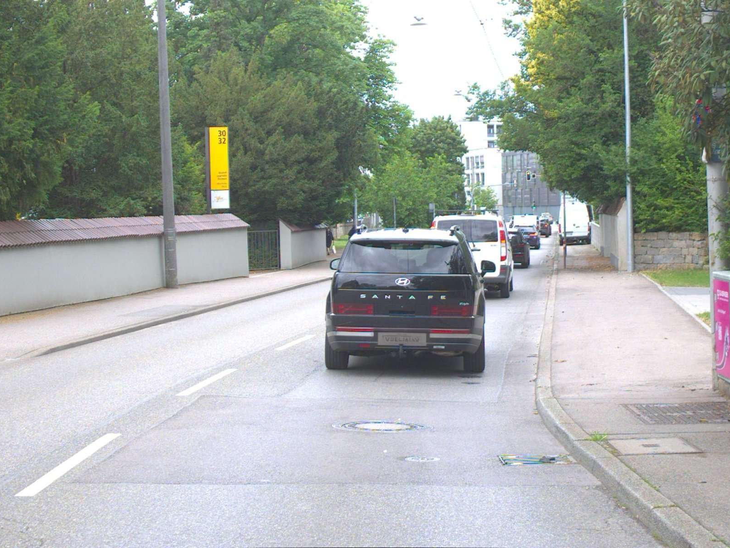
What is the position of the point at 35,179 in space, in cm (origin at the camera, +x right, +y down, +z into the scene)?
(-684, -194, 3243)

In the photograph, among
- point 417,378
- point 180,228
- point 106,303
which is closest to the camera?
point 417,378

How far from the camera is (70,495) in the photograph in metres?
9.86

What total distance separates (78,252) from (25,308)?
144 inches

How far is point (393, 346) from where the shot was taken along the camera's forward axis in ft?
57.3

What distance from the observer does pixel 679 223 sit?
149ft

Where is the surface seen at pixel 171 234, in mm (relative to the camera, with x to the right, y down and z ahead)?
(-5095, -1044, 41139)

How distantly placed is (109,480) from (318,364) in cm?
934

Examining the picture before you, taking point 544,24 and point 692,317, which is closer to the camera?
point 692,317

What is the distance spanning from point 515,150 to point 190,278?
15.8m

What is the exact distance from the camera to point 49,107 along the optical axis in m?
30.7

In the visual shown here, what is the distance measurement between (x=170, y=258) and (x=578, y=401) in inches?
1090

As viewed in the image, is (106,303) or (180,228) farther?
(180,228)

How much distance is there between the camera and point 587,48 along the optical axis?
48085mm

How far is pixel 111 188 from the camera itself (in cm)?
4318

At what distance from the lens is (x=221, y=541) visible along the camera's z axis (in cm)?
846

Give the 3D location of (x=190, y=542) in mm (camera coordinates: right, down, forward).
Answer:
(-938, 1426, 8382)

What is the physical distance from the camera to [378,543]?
8308mm

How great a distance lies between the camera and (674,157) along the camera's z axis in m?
45.5

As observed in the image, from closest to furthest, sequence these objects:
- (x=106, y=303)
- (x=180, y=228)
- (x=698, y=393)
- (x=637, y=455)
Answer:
(x=637, y=455) → (x=698, y=393) → (x=106, y=303) → (x=180, y=228)

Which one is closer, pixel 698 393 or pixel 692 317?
pixel 698 393

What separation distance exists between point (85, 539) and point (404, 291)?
9.09 m

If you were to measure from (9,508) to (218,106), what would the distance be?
53.3m
